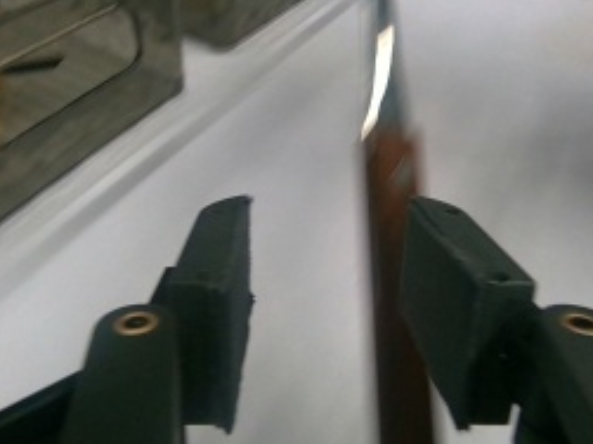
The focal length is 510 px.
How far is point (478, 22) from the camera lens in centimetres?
35.9

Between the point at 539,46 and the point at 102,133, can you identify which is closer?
the point at 102,133

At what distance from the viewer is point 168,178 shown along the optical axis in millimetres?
231

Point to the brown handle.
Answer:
(393, 277)

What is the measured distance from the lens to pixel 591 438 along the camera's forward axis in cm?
5.4

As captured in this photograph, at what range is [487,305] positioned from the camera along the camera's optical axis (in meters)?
0.073

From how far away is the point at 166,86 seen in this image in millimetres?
261

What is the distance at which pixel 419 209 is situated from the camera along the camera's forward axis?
0.096 m

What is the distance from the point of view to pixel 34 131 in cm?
19.7

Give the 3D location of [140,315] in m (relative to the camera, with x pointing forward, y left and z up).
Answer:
(0.073, 0.022, -0.013)

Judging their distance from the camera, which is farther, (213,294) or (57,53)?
(57,53)

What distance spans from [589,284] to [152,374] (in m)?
0.204

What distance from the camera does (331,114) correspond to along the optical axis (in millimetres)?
273

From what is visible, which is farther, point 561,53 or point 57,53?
point 561,53

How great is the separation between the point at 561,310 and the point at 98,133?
209mm

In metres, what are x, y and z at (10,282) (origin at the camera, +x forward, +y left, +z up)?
(0.188, 0.107, -0.022)

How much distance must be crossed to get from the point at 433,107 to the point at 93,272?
197 millimetres

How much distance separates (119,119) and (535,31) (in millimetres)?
289
